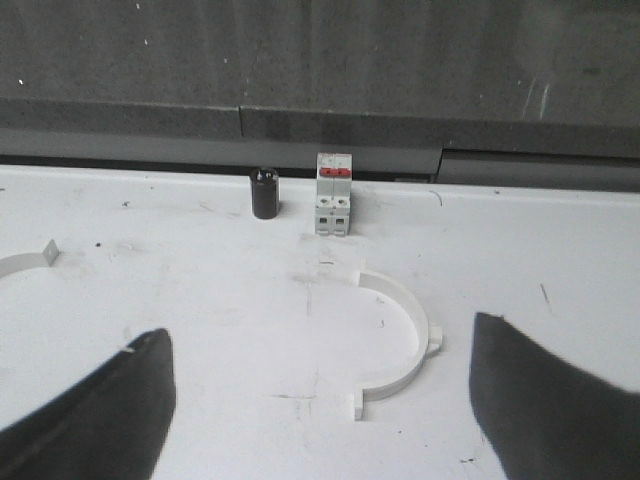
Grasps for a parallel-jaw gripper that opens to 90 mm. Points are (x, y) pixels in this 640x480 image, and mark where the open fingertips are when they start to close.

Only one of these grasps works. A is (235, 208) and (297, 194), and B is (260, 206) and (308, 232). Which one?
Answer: A

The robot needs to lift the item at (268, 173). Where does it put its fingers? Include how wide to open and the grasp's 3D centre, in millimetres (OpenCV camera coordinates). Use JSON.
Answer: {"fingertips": [[231, 196], [298, 199]], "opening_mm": 71, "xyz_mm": [-56, -33, 527]}

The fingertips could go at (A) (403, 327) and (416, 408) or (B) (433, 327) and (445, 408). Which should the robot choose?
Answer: A

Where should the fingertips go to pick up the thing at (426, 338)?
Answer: [[404, 341], [453, 346]]

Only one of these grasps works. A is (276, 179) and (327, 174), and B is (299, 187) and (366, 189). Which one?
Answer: B

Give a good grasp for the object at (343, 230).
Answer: [[306, 189], [359, 191]]

